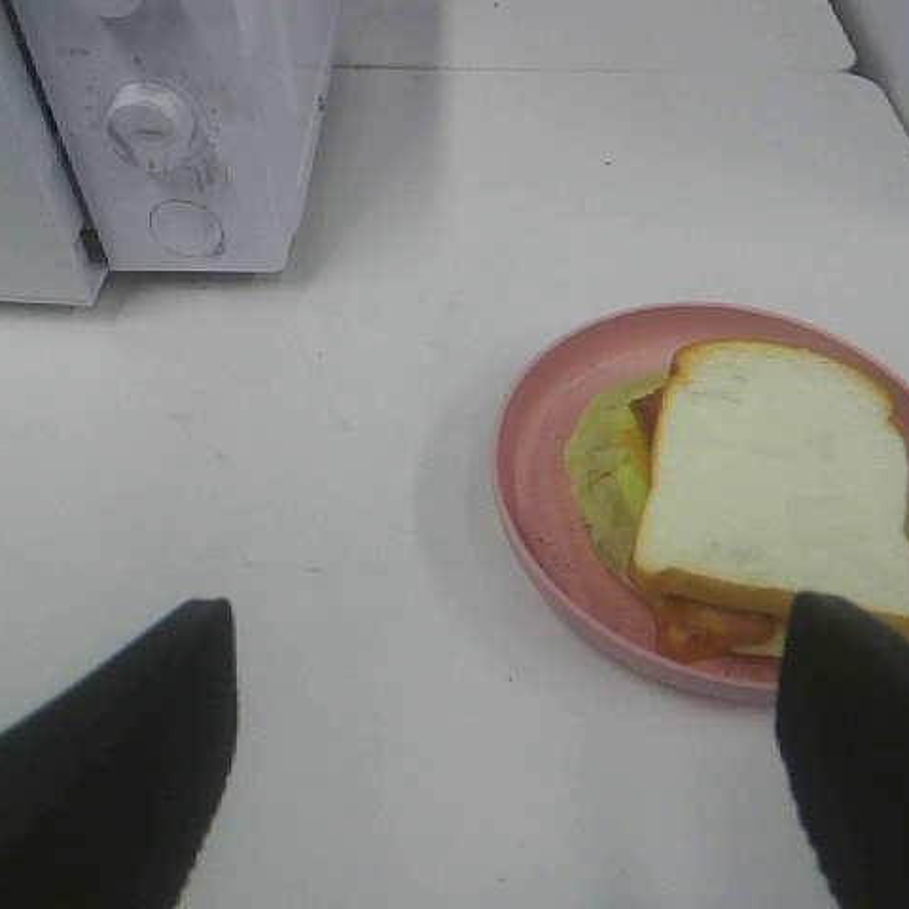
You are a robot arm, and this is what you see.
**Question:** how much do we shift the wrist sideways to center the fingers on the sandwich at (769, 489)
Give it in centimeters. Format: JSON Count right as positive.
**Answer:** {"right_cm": 11}

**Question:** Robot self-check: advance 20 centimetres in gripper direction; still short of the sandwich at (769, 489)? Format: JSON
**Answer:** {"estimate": true}

